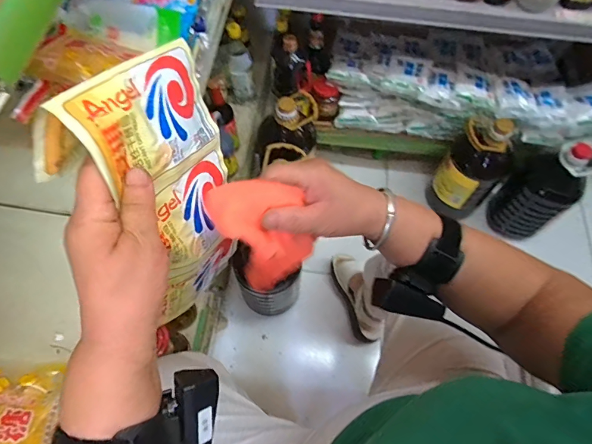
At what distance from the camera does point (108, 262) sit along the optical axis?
0.231 meters

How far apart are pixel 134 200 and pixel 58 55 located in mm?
459

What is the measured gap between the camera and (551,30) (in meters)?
0.836

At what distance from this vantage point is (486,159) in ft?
3.127

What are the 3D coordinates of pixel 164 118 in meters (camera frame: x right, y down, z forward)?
(-0.092, -0.072, 0.276)

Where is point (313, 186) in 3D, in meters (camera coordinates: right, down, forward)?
(0.014, -0.029, 0.326)

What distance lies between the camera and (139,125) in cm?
25.8

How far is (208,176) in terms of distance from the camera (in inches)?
13.00

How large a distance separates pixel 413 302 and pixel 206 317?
0.611m

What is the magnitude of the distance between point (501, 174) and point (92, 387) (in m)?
0.987

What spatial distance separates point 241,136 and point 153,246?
94.0cm

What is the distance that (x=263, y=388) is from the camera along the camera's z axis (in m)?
0.937

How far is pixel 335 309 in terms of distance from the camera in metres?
1.060

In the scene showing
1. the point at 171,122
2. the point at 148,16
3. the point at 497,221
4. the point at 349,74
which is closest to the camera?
the point at 171,122

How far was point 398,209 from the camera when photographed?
1.197ft

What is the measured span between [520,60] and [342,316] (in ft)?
3.168

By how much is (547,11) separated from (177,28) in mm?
750

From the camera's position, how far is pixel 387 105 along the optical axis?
1.052 m

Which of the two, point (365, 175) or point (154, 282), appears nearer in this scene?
point (154, 282)

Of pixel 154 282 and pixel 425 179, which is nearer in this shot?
pixel 154 282

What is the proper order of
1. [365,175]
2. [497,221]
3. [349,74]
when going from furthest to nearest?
[365,175] > [497,221] > [349,74]

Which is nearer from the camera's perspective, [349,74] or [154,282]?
[154,282]

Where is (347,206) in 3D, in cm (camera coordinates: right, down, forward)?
(4.4, -1.3, 33.6)
